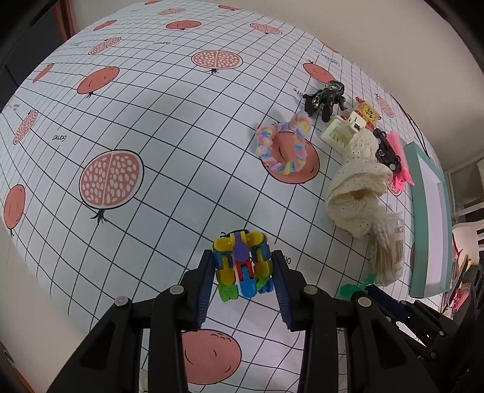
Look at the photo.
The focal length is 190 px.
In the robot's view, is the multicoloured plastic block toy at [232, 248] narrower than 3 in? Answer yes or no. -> yes
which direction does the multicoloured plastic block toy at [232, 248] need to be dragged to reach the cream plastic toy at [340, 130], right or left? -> right
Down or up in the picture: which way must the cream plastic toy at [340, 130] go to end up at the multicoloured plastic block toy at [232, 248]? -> down
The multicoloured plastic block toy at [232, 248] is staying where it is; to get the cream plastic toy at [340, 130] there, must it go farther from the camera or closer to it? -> closer
